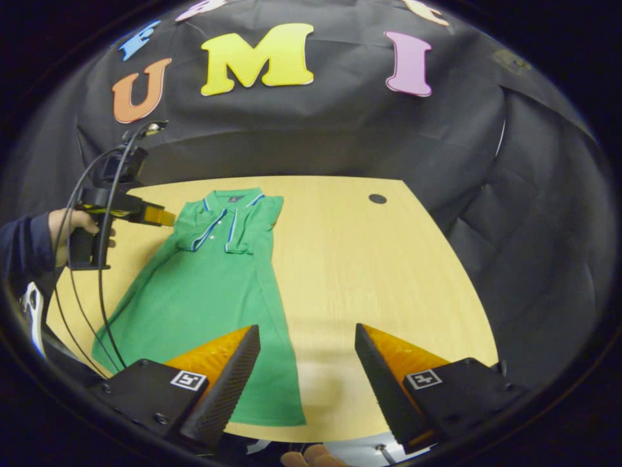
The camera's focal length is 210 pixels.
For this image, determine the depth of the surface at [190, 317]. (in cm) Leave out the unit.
26

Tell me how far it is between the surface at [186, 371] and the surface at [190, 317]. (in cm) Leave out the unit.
25

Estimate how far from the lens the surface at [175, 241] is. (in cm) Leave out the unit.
39

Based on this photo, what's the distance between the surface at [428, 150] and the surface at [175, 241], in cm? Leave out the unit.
83

